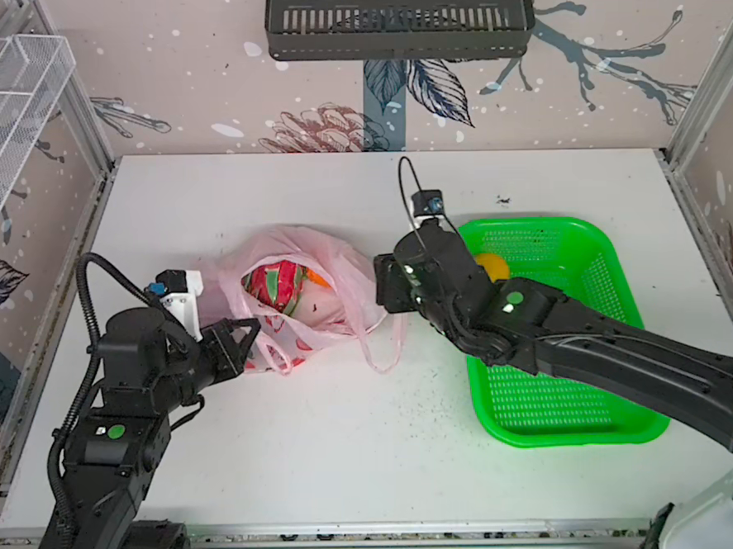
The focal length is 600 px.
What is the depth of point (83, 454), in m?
0.56
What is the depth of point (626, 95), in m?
1.20
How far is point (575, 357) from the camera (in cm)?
52.9
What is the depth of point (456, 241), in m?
0.59
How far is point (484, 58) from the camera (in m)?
1.14
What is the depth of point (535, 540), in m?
0.80
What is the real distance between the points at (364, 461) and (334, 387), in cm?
11.5
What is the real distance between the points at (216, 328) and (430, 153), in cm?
72.4
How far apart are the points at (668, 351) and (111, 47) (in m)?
1.02
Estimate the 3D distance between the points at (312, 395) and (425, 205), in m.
0.40
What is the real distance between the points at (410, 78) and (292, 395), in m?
0.63
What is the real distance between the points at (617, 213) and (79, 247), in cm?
104.7
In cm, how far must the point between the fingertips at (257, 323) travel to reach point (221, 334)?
10.6
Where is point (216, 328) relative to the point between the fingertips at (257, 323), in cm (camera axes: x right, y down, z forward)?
-2.9, -1.3, -10.4
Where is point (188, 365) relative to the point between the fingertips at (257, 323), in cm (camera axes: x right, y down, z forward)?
-5.7, 2.4, -12.2
